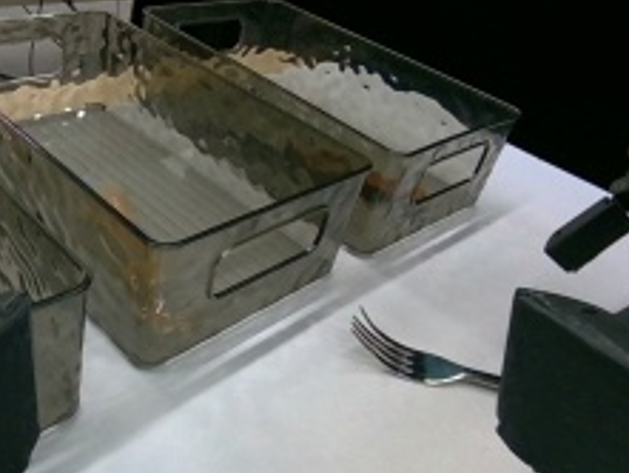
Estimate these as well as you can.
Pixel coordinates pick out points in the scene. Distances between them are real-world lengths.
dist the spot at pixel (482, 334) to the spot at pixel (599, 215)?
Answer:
roughly 9.0 centimetres
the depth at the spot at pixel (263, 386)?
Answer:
roughly 29.9 centimetres
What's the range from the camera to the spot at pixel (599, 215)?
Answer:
roughly 33.7 centimetres
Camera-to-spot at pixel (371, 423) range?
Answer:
roughly 29.8 centimetres
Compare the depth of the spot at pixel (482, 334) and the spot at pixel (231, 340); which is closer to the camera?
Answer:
the spot at pixel (231, 340)
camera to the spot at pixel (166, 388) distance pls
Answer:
roughly 28.1 centimetres
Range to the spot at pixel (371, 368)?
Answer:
roughly 32.9 centimetres
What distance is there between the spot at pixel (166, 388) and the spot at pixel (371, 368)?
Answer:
roughly 11.0 centimetres
